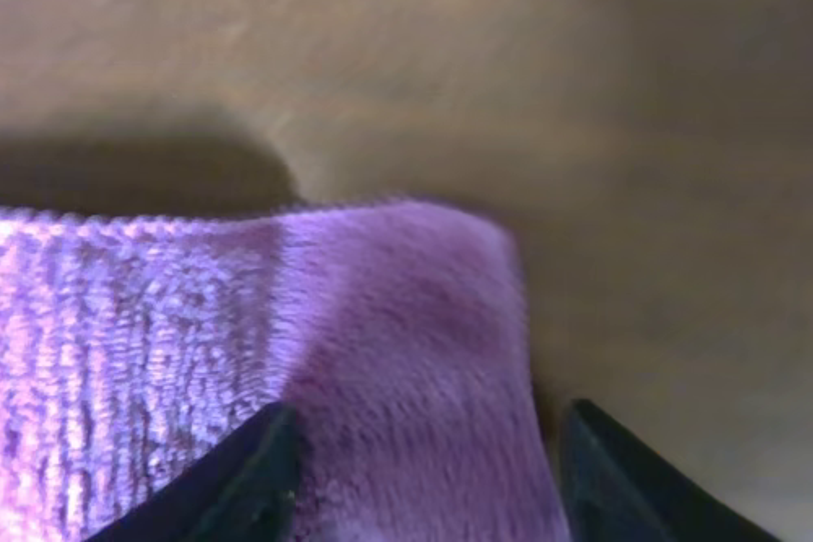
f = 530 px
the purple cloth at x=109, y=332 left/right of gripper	left
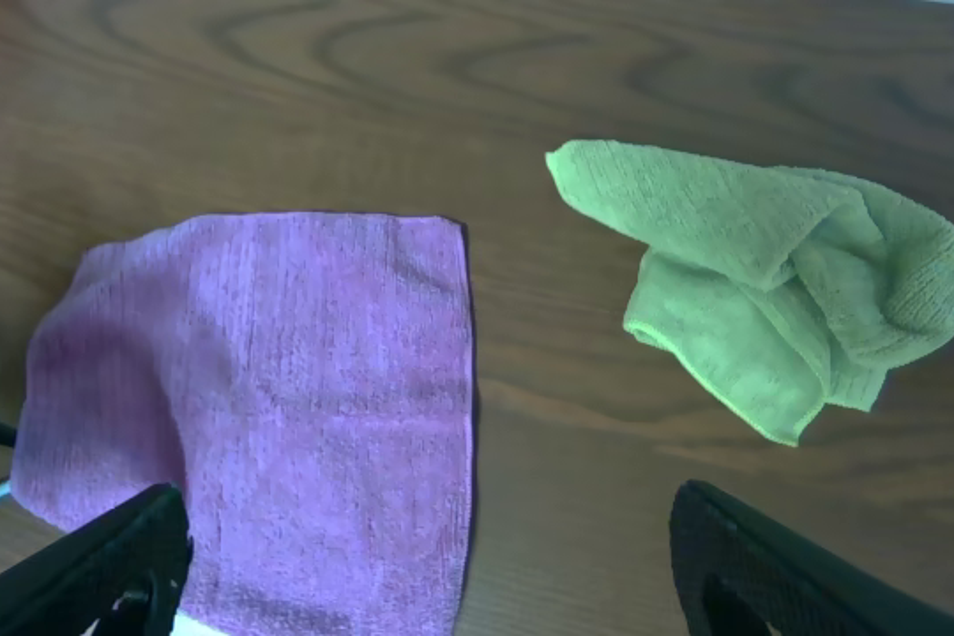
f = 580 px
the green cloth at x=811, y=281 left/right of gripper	right
